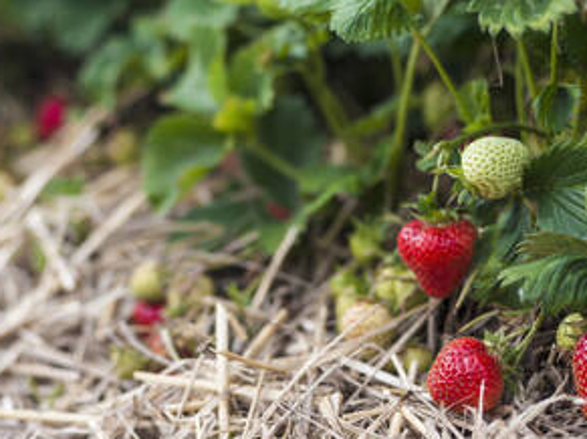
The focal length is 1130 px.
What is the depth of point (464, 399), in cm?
42.8
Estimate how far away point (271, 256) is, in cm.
57.2
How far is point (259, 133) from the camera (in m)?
0.59
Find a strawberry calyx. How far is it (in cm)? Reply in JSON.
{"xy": [434, 210], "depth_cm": 44.0}
